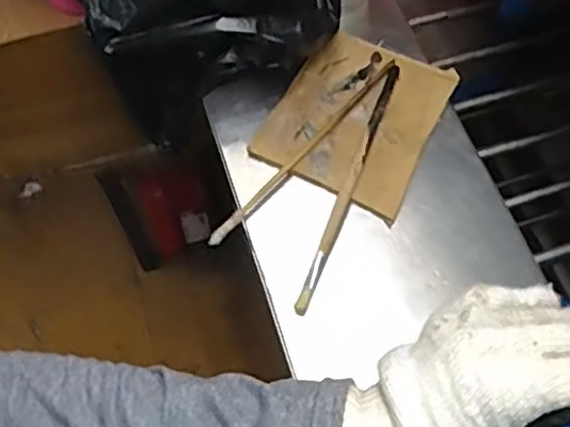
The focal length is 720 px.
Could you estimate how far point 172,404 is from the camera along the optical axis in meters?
0.346

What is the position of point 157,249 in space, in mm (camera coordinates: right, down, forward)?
(-252, 70, 1459)

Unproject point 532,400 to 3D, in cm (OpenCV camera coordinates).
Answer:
(10.1, 7.7, 28.8)

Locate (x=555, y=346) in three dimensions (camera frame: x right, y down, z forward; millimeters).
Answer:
(118, 58, 305)

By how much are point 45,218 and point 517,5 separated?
3.773 feet

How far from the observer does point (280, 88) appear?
0.738 metres

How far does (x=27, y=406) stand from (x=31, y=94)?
716mm

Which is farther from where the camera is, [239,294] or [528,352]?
[239,294]

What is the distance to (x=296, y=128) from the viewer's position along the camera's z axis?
2.287 ft

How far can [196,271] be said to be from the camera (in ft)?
4.943

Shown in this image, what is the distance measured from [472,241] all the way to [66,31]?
1.819 feet

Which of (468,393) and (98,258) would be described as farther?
(98,258)

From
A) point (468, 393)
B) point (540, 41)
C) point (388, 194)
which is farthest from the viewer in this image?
point (540, 41)

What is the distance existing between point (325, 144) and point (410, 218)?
11.0cm

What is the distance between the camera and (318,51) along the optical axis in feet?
2.390

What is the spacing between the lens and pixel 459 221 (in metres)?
0.660

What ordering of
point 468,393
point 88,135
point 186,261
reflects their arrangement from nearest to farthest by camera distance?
point 468,393, point 88,135, point 186,261

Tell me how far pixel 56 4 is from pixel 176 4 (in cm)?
26.6

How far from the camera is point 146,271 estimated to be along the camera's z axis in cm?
153.5

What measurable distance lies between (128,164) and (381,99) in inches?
23.93

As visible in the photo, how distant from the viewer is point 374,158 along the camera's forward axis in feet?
2.231

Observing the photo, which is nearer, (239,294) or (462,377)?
(462,377)

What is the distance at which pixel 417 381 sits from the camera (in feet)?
1.039
